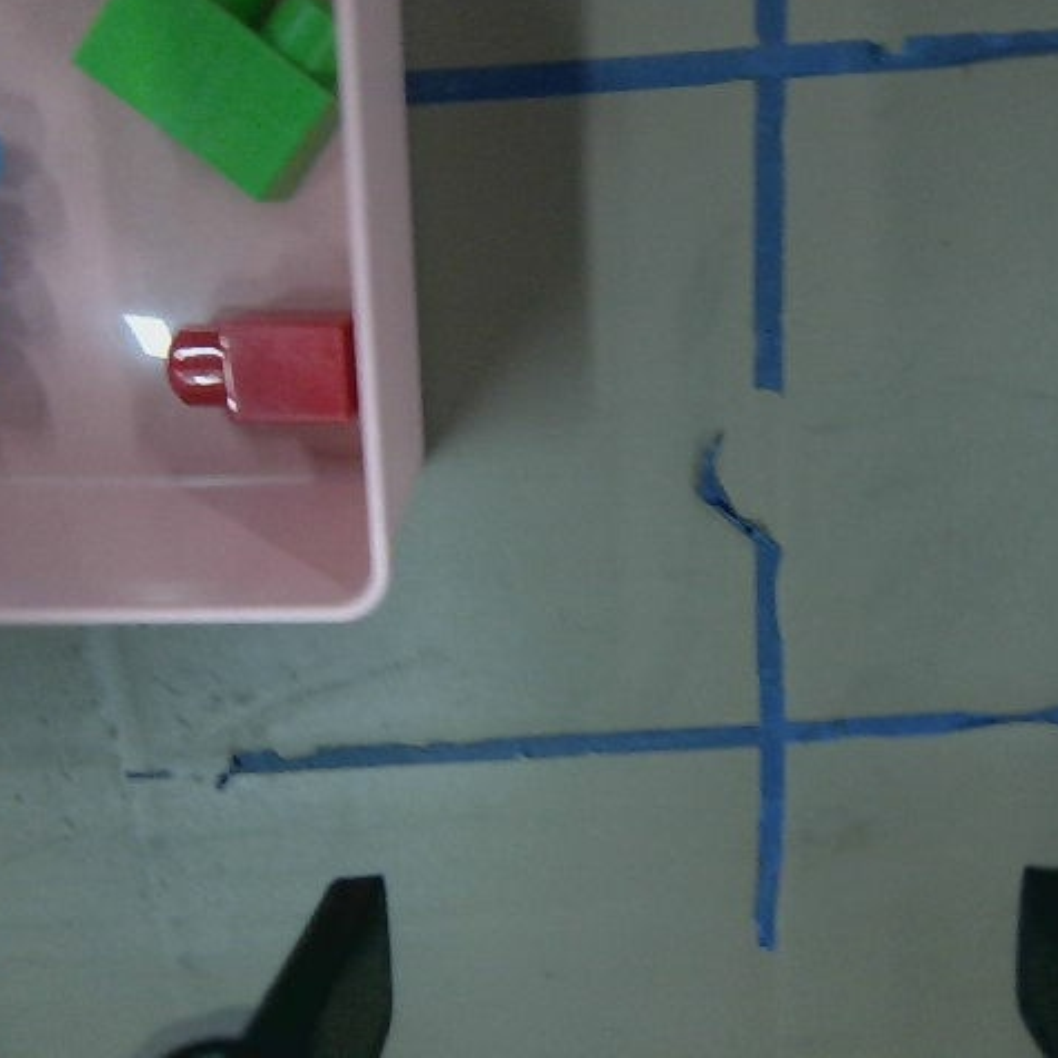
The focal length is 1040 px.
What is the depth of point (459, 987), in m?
0.436
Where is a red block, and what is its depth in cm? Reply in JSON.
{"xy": [268, 366], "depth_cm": 31.7}
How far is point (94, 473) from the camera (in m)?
0.360
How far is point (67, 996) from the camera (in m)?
0.436
